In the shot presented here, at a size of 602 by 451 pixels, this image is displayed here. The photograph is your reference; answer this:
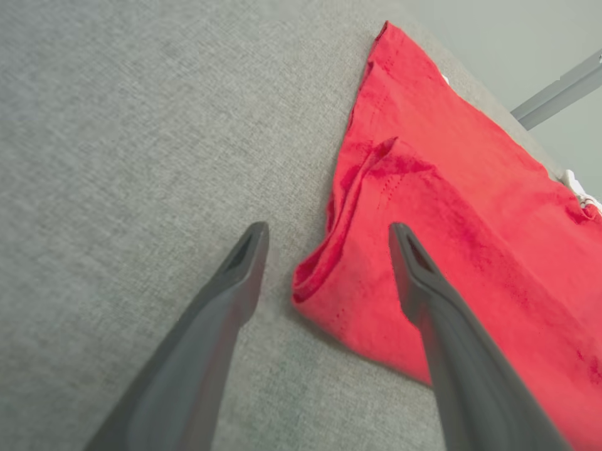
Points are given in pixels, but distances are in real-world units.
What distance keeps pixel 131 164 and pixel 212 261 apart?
4.5cm

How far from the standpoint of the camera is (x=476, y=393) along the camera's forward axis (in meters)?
0.056

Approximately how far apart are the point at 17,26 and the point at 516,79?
2.586 feet

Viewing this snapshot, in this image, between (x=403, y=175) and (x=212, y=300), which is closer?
(x=212, y=300)

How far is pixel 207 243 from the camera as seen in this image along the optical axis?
0.113 m

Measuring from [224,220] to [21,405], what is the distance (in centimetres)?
7.6

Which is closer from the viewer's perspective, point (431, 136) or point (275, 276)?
point (275, 276)

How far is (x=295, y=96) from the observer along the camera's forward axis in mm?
156

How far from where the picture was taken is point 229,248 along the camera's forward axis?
0.115 meters

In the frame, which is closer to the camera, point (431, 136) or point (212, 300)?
point (212, 300)

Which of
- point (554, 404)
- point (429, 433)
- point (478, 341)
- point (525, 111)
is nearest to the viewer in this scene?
point (478, 341)

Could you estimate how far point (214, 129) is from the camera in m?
0.128

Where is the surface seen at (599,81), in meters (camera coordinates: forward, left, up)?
(0.551, -0.608, 0.293)

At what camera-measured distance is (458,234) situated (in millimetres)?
164

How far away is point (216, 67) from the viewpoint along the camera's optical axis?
0.461ft

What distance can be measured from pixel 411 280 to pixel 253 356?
63 mm

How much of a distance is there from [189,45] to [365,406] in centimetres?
17.3

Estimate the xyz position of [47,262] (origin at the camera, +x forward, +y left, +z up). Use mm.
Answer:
(93, 75, -11)

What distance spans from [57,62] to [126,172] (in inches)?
1.96

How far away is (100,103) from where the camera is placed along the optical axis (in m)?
0.112

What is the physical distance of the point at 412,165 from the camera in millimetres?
158

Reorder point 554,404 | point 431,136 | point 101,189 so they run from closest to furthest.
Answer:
point 101,189 < point 554,404 < point 431,136

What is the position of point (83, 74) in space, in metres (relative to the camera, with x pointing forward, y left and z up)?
(0.113, 0.081, 0.056)
